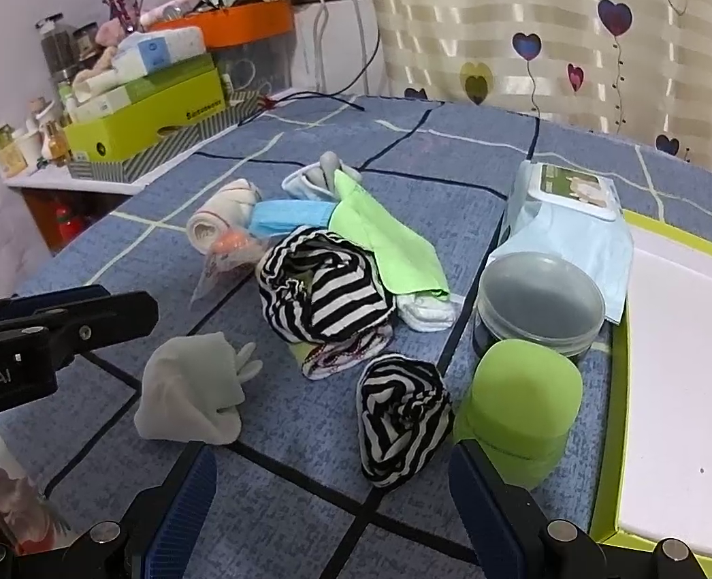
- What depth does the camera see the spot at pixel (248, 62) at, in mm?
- Approximately 748 millimeters.
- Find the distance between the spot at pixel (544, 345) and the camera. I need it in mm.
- Roughly 180 millimeters.
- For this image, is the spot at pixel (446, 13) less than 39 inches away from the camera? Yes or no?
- Yes.
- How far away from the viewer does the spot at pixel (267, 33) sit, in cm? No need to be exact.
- Close to 71 centimeters.
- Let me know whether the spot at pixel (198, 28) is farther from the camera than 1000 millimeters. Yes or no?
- No.
